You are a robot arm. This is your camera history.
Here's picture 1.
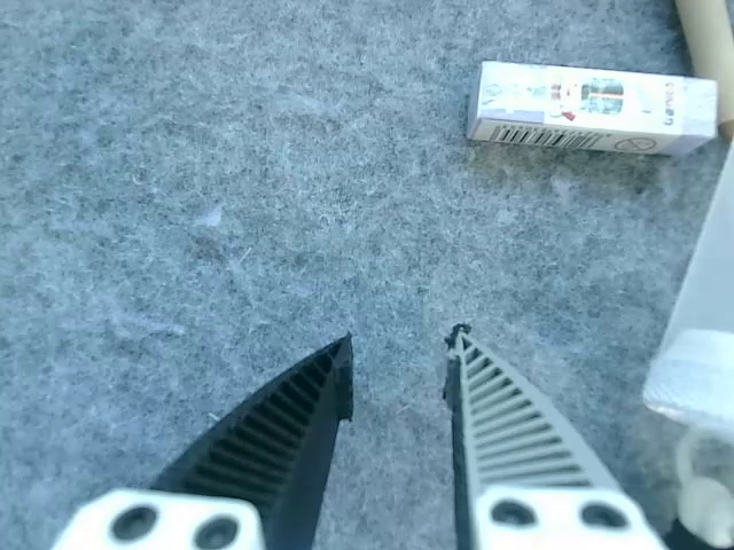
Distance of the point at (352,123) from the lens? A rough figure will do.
It's about 173 millimeters away.
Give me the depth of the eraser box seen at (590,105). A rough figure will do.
About 153 millimeters from the camera.
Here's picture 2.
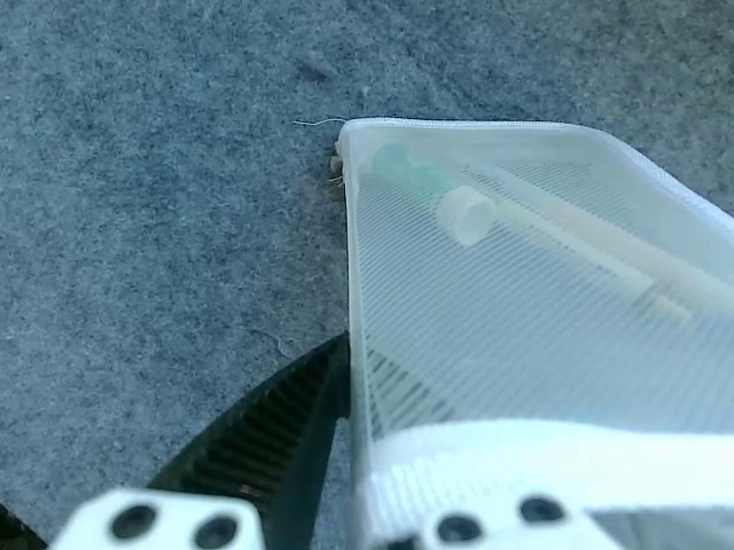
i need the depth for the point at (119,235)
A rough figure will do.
Roughly 253 millimeters.
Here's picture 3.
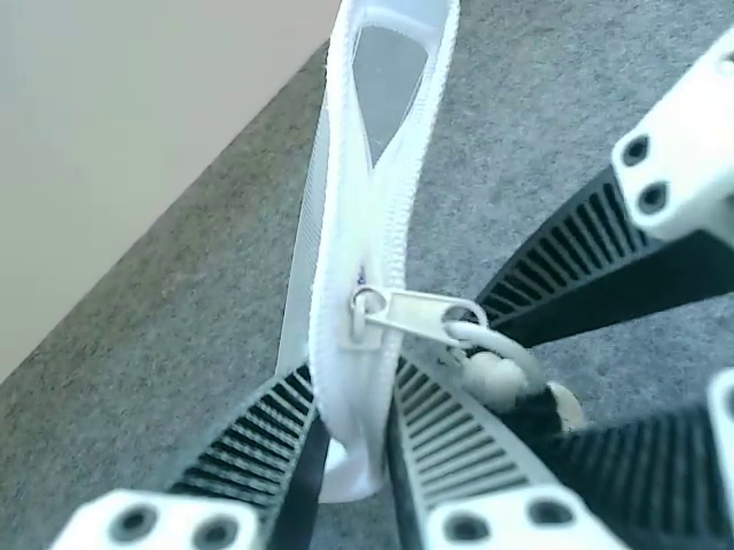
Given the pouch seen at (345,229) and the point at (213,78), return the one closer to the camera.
Pretty sure it's the pouch seen at (345,229).
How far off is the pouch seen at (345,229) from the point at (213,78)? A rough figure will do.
approx 469 millimeters
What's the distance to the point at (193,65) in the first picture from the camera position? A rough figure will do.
It's roughly 176 millimeters from the lens.
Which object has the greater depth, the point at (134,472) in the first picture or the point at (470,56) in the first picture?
That would be the point at (470,56) in the first picture.
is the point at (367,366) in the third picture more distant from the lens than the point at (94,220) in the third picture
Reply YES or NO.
NO.
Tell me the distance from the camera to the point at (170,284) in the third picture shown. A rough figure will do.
Close to 452 millimeters.
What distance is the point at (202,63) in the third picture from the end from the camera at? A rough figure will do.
Estimated at 176 millimeters.
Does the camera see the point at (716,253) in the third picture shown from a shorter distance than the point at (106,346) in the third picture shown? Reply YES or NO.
YES.
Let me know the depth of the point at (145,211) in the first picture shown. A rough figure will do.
167 millimeters.
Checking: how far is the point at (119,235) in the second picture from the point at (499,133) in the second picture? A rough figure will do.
I'd say 190 millimeters.
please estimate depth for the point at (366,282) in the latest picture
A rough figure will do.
Close to 118 millimeters.
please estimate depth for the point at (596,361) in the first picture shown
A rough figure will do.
I'd estimate 160 millimeters.
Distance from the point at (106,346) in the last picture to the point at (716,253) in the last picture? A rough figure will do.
Looks like 450 millimeters.
